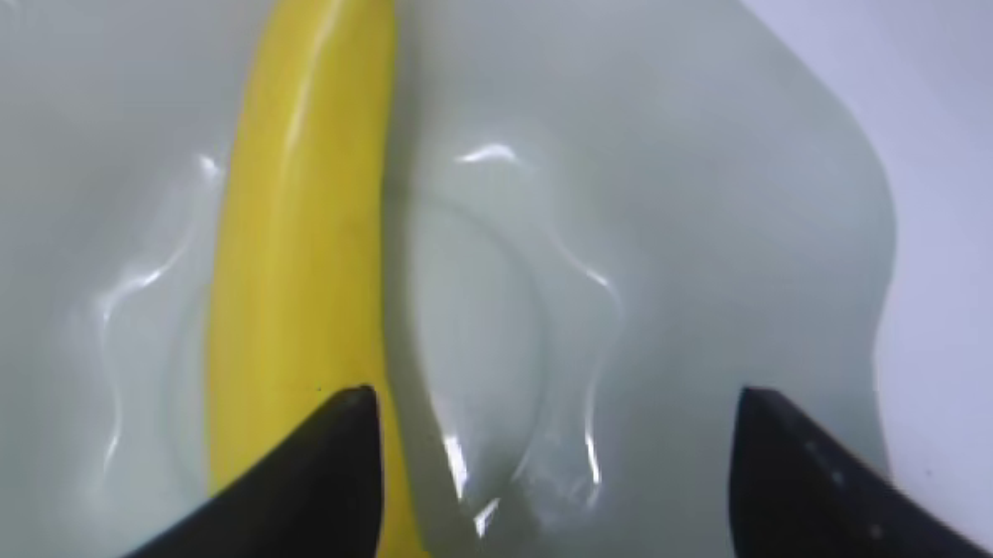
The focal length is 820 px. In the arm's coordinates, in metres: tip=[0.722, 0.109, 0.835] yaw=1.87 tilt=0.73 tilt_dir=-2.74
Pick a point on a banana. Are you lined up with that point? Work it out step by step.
Banana: at (295, 319)
Where the gripper would land if it went straight down: (571, 473)
Gap right in the picture ≈ -0.050 m
Gap up in the picture ≈ 0.026 m
Picture right, in the arm's axes = (cos(yaw), sin(yaw)) = (cos(1.87), sin(1.87)) = (-0.295, 0.956)
Picture up, in the arm's axes = (-sin(yaw), cos(yaw)) = (-0.956, -0.295)
Move = gap right × picture right + gap up × picture up = -0.050 × (-0.295, 0.956) + 0.026 × (-0.956, -0.295) = (-0.010, -0.055) m
Goal = tip + move = (0.722, 0.109) + (-0.010, -0.055) = (0.712, 0.054) m
Length of the move = √((-0.010)² + (-0.055)²) = 0.056 m
Lined up (within 0.02 m)? 0.056 ≥ 0.02, so no
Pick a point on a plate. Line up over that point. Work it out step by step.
Plate: at (641, 219)
Where the gripper would land if it went straight down: (571, 473)
Gap right in the picture ≈ 0.017 m
Gap up in the picture ≈ 0.054 m
Picture right, in the arm's axes = (cos(yaw), sin(yaw)) = (cos(1.87), sin(1.87)) = (-0.295, 0.956)
Picture up, in the arm's axes = (-sin(yaw), cos(yaw)) = (-0.956, -0.295)
Move = gap right × picture right + gap up × picture up = 0.017 × (-0.295, 0.956) + 0.054 × (-0.956, -0.295) = (-0.057, 0.000) m
Goal = tip + move = (0.722, 0.109) + (-0.057, 0.000) = (0.665, 0.109) m
Length of the move = √((-0.057)² + 0.000²) = 0.057 m
Lined up to begin with (within 0.02 m)? 0.057 ≥ 0.02, so no
